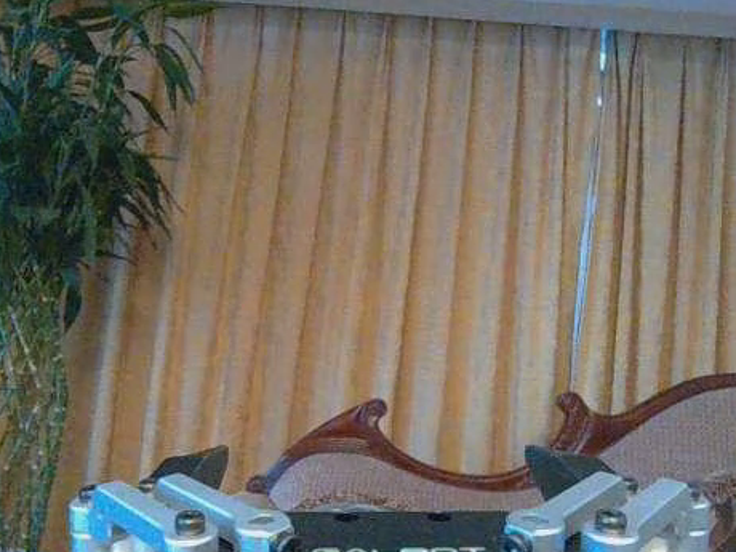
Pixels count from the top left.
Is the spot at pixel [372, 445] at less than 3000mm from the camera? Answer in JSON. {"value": true}
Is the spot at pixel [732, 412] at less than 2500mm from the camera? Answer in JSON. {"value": true}
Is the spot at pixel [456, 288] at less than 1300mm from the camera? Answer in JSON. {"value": false}
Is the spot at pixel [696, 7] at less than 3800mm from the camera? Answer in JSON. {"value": true}
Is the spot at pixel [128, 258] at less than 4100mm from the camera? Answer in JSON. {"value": true}
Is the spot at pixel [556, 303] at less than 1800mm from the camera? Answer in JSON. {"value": false}
